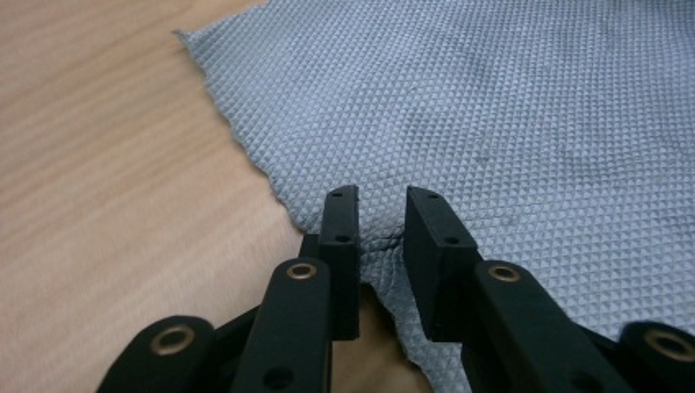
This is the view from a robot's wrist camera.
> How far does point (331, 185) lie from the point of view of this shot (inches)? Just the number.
4.3
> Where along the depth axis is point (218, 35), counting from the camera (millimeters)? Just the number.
157
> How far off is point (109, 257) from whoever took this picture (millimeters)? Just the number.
112
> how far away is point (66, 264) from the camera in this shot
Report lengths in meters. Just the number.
0.110
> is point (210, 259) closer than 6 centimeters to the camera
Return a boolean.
False
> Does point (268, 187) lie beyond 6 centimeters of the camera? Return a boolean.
True
